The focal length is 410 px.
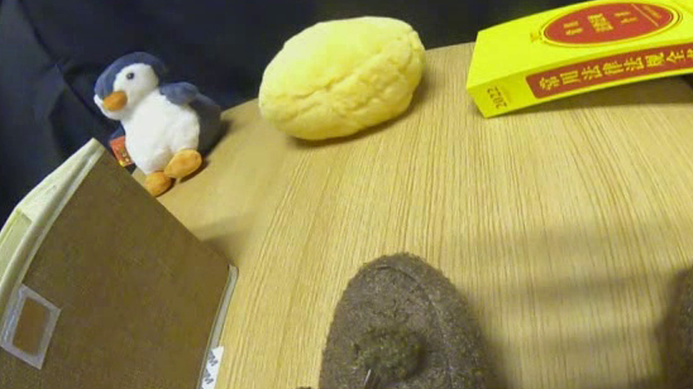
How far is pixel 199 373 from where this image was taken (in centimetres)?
26.7

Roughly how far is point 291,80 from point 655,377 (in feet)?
1.229

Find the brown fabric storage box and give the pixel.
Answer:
(95, 378)

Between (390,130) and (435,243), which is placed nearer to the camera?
(435,243)

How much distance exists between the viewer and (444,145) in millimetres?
350

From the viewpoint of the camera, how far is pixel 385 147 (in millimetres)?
384

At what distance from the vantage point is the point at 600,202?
23.8cm

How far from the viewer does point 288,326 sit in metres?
0.273

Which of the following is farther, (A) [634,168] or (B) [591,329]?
(A) [634,168]

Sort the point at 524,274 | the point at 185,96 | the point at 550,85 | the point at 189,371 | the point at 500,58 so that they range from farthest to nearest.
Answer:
the point at 185,96 → the point at 500,58 → the point at 550,85 → the point at 189,371 → the point at 524,274

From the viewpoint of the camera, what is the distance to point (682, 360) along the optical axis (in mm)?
110

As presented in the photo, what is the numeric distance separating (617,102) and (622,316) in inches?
9.71

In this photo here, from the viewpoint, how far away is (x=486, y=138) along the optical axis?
0.338 meters

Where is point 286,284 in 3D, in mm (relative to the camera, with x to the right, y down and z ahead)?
(-47, 74, 303)

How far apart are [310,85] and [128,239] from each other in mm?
210

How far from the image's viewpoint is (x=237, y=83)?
2.481 feet

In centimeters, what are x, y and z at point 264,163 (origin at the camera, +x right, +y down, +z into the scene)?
(-9.2, -4.2, 46.0)

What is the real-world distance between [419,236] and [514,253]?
6.9cm
